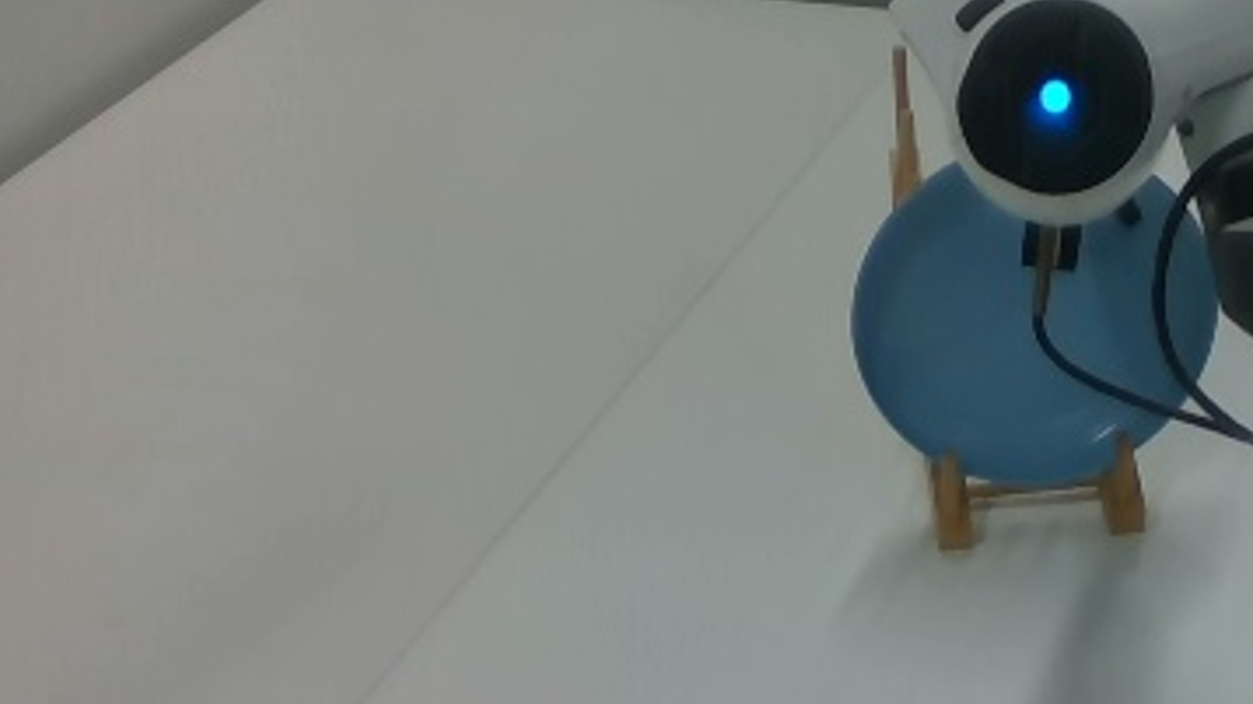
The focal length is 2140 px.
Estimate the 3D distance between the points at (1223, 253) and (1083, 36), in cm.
11.4
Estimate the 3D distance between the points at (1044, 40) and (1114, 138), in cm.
4.3
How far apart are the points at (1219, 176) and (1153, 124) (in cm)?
5.8
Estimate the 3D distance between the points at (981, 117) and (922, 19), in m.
0.153
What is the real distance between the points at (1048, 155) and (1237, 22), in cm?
8.4
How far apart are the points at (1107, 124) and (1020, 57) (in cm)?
3.9
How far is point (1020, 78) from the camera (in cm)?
76.0
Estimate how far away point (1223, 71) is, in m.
0.772
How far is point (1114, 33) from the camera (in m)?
0.750
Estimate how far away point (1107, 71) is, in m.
0.751
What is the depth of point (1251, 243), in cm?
80.2
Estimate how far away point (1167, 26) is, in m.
0.757
